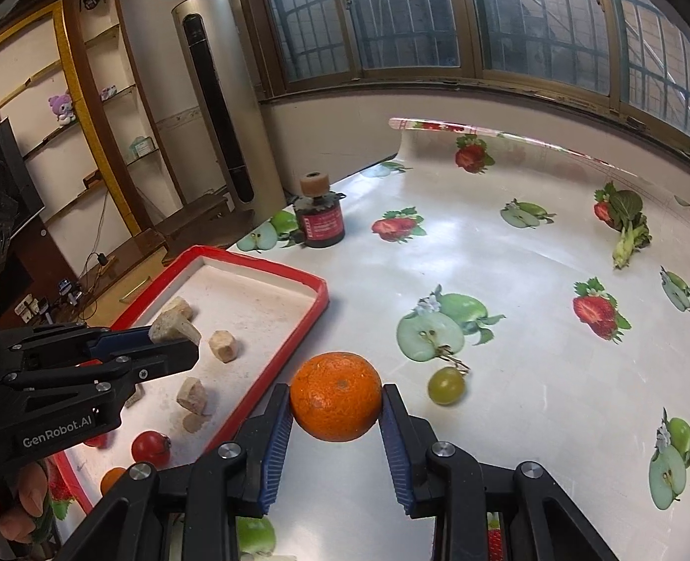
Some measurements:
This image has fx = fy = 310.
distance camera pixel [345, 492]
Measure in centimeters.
16.3 cm

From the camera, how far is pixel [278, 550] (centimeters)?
13.4 cm

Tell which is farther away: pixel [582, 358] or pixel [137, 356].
Pixel [582, 358]

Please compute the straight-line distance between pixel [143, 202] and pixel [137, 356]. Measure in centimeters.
208.1 cm

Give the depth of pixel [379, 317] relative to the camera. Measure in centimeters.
28.0 cm

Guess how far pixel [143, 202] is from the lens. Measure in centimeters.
169.2 cm

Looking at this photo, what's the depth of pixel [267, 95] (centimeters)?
177.4 cm

